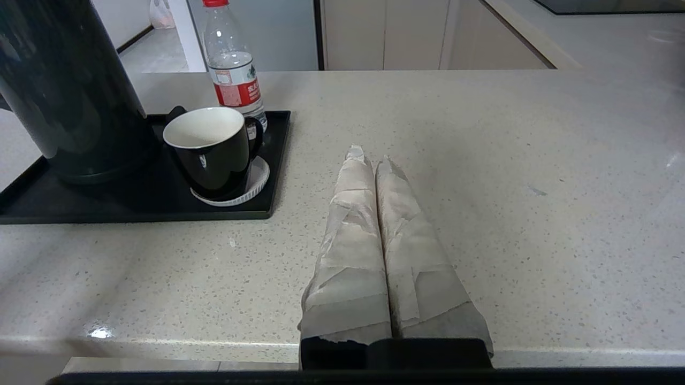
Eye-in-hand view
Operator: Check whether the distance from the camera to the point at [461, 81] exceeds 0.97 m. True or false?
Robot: False
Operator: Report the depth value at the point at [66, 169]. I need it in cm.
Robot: Approx. 45.5 cm
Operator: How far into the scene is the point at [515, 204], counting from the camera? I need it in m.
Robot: Approx. 0.428 m
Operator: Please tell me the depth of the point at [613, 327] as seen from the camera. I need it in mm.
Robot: Approx. 313 mm
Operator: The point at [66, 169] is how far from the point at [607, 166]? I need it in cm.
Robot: Approx. 73.4 cm
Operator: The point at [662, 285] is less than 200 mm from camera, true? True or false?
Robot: False
